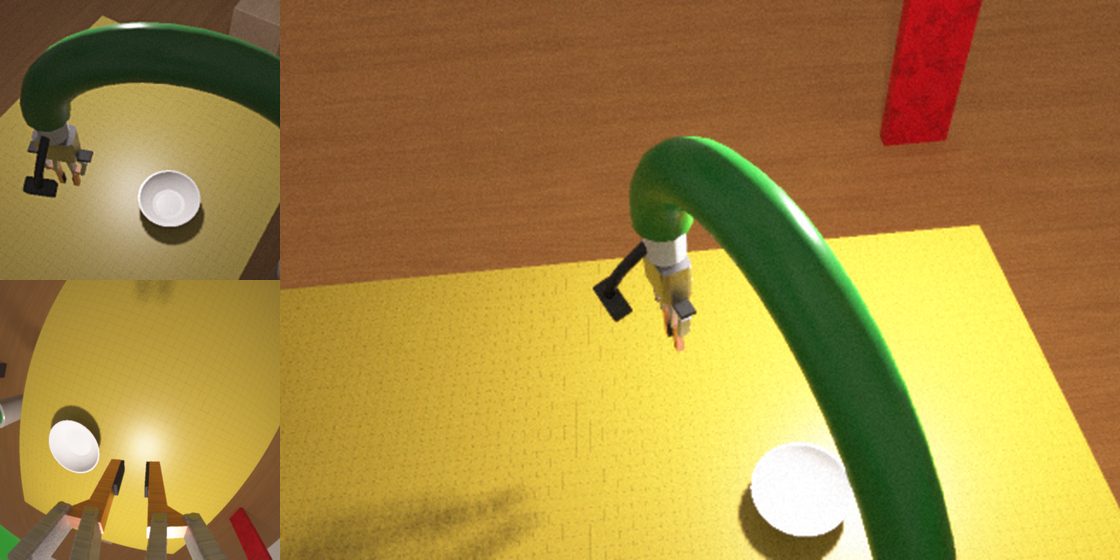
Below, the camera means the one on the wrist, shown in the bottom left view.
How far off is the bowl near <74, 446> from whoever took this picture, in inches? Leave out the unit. 14.8
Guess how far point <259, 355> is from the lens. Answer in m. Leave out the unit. 0.279
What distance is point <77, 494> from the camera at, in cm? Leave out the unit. 43.1
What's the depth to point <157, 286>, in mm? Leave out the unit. 257
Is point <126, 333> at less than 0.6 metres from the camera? yes
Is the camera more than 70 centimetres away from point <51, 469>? no
